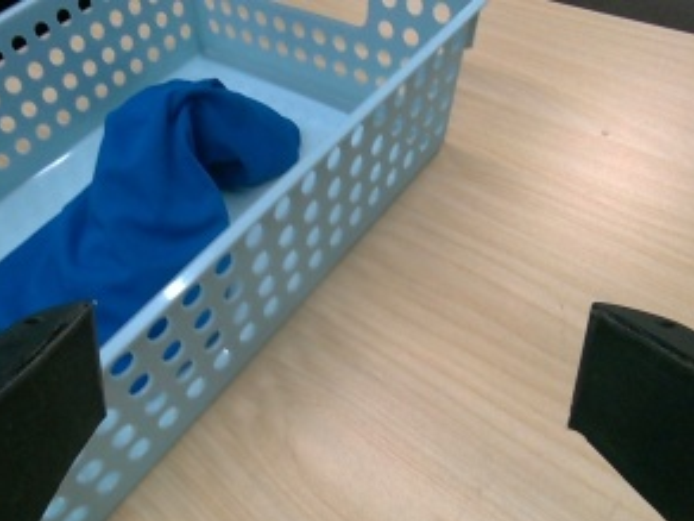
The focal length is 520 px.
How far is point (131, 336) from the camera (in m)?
0.143
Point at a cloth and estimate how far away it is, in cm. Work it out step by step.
Pixel: (198, 141)
Opposite edges: (0, 330), (245, 97)
Size in the image = √((245 − 0)² + (330 − 97)²) = 338 px
Actual size ≈ 16.3 cm
Depth = focal length × actual size / size in the image = 520 × 16.3 / 338 = 25.1 cm
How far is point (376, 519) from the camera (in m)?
0.185
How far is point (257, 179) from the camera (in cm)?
27.7
